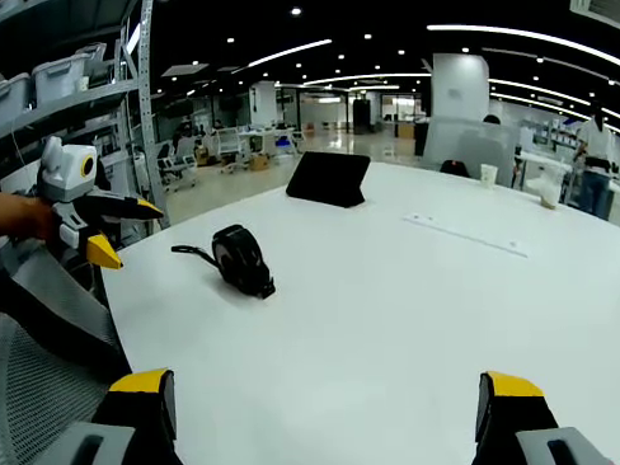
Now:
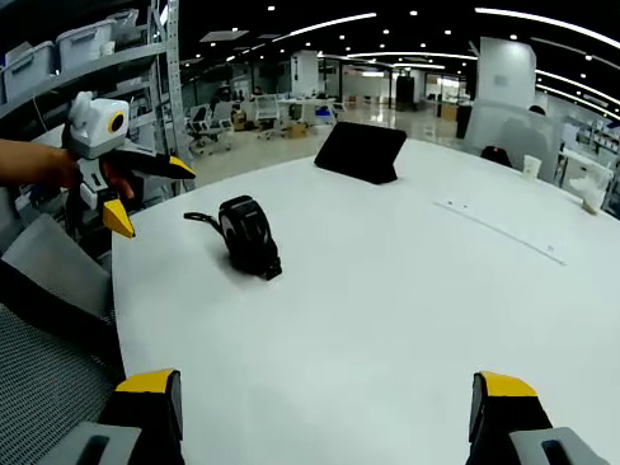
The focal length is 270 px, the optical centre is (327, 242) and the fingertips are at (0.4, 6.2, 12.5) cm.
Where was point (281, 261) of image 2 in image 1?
[274, 281]
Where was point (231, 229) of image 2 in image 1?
[227, 255]
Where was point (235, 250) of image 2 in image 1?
[230, 275]
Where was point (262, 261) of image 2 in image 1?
[256, 282]
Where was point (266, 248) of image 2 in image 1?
[259, 270]
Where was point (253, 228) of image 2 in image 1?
[248, 252]
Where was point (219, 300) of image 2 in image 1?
[215, 323]
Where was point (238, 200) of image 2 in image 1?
[230, 229]
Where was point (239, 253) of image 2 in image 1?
[235, 277]
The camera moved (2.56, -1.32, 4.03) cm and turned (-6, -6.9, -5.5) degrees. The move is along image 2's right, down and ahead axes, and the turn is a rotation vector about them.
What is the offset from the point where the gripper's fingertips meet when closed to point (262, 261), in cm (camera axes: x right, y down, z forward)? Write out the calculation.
Same point in image 1: (256, 282)
Lens distortion: small
With the camera's turn undone = (256, 282) rotated by (6, 6.9, 5.5) degrees = (288, 248)
Shift in x = 288 − 262 = 26 px
Pixels from centre = 288 − 327 = -39 px
Depth = (focal length × move right − pixels from centre × move ahead) ÷ shift = (270 × 2.56 − (-39) × 4.03) ÷ 26 = (691.2 − (-157.17)) ÷ 26 = 848.37 ÷ 26 = 32.6 cm
Right of the camera ≈ -8.0 cm
Down from the camera ≈ 2.3 cm
From the fingertips = (right, down, depth) − fingertips = (-8.0, 2.3, 32.6) − (0.4, 6.2, 12.5) = (-8.4, -3.9, 20.1) cm
Between the fingers? no
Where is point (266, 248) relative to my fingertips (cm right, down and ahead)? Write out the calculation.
Same point in image 1: (259, 270)
Lens distortion: small
With the camera's turn undone = (259, 270) rotated by (6, 6.9, 5.5) degrees = (292, 236)
Shift in x = 292 − 266 = 26 px
Pixels from centre = 292 − 327 = -35 px
Depth = (focal length × move right − pixels from centre × move ahead) ÷ shift = (270 × 2.56 − (-35) × 4.03) ÷ 26 = (691.2 − (-141.05)) ÷ 26 = 832.25 ÷ 26 = 32.0 cm
Right of the camera ≈ -7.4 cm
Down from the camera ≈ 0.7 cm
From the fingertips = (right, down, depth) − fingertips = (-7.4, 0.7, 32.0) − (0.4, 6.2, 12.5) = (-7.8, -5.5, 19.5) cm
Between the fingers? no
